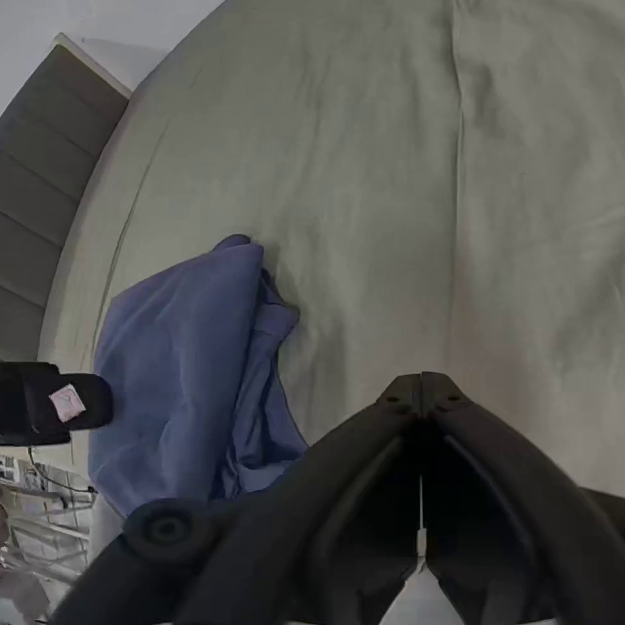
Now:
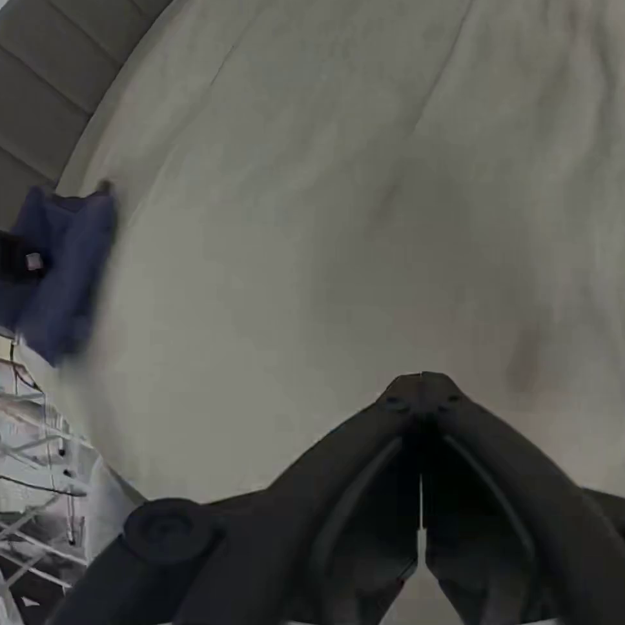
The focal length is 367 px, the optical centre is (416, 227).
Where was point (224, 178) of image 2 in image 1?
[142, 264]
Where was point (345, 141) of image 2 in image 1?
[193, 222]
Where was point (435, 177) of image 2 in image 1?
[228, 228]
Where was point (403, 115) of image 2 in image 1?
[218, 196]
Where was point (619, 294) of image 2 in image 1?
[300, 262]
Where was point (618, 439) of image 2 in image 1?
[302, 350]
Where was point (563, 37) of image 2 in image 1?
[300, 111]
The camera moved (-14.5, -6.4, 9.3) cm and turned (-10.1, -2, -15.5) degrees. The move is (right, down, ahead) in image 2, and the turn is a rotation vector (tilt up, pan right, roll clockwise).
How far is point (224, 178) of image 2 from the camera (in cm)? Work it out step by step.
Same point in image 1: (142, 264)
Lens distortion: too large to triangulate
Depth ≈ 24.8 cm
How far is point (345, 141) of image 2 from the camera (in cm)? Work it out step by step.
Same point in image 1: (193, 222)
Lens distortion: too large to triangulate
Depth ≈ 21.6 cm
